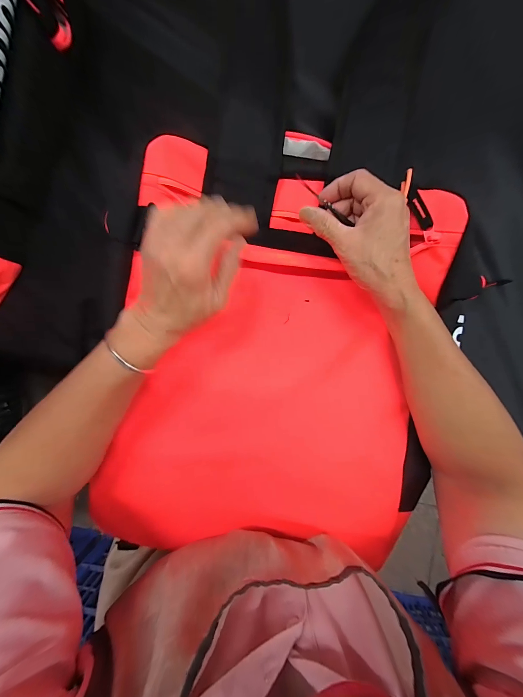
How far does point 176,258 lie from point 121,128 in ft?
0.88

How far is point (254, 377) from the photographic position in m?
0.29

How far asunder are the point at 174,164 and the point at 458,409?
0.37 metres

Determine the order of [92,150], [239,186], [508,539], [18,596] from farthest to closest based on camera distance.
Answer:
1. [92,150]
2. [239,186]
3. [508,539]
4. [18,596]

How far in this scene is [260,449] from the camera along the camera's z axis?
0.915 ft

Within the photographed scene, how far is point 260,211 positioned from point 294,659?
1.307ft

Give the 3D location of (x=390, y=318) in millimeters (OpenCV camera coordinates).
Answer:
(127, -30, 246)

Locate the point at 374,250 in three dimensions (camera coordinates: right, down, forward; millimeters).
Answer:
(102, -88, 225)

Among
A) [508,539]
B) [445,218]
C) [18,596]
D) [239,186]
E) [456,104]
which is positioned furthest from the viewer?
[456,104]

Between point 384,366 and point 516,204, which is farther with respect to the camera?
point 516,204

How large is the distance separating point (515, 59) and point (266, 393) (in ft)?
1.83

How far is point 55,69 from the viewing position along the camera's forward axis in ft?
0.96

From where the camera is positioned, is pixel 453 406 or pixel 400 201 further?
pixel 453 406

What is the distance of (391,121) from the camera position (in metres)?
0.25

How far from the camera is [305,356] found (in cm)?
28.9

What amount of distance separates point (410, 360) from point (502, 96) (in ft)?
1.30

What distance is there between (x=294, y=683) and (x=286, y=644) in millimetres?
16

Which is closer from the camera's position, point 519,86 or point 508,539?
point 508,539

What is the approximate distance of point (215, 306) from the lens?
22.8 cm

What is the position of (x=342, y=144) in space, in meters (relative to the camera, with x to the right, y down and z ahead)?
(0.087, -0.218, 0.267)

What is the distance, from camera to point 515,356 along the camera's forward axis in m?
0.30

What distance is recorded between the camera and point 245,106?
26.9 centimetres

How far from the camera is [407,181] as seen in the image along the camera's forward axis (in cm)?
23.9
